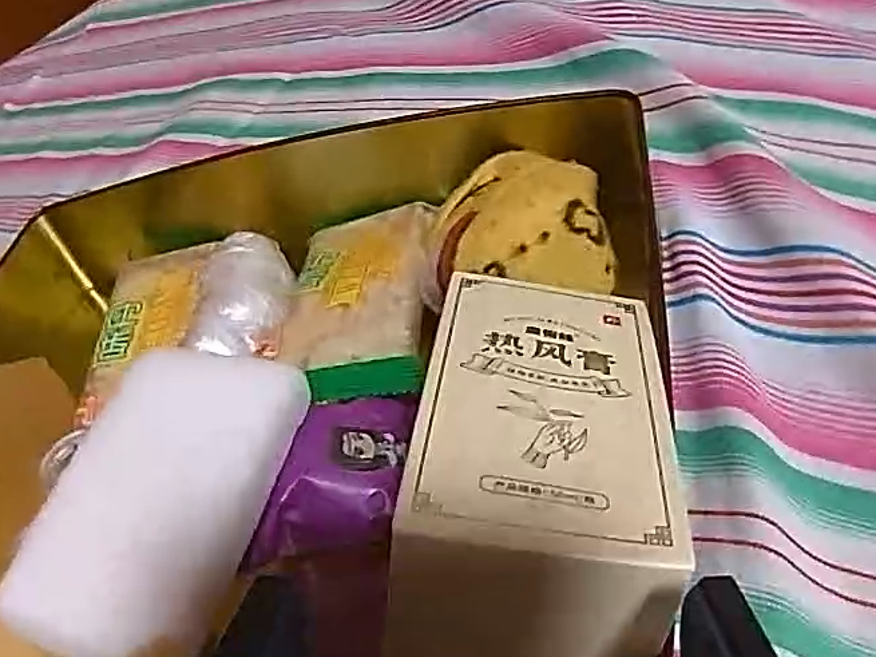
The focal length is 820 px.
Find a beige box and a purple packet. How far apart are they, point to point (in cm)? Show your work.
Beige box: pixel (544, 509), depth ~ 12.0 cm
Purple packet: pixel (331, 495), depth ~ 21.7 cm
Difference across the image ~ 5.2 cm
Depth difference = 21.7 - 12.0 = 9.7 cm
Distance = sqrt(difference across the image**2 + depth difference**2) = sqrt(5.2**2 + 9.7**2) = 11.0 cm
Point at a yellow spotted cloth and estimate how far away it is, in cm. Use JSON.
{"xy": [531, 220], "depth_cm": 23.5}
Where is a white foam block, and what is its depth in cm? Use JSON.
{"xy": [157, 509], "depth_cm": 19.5}
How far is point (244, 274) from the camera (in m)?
0.280
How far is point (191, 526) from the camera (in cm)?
19.0
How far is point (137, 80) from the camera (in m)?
0.519
